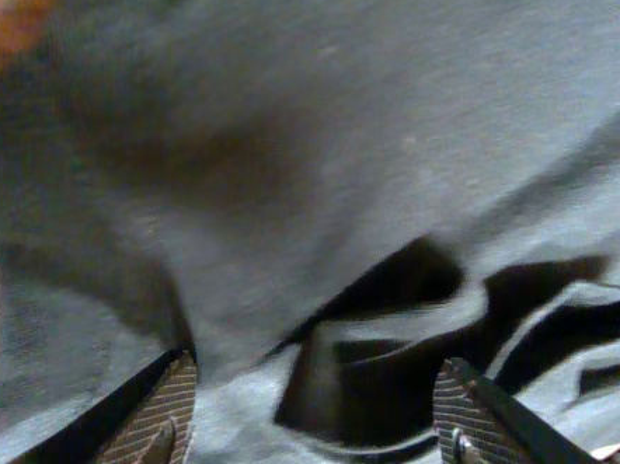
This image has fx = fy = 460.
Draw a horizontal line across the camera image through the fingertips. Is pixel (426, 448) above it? no
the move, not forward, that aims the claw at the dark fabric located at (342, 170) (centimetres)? 0.5 to the right and 4.3 up
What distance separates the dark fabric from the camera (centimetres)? 8.2
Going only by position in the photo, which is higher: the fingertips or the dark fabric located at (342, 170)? the dark fabric located at (342, 170)
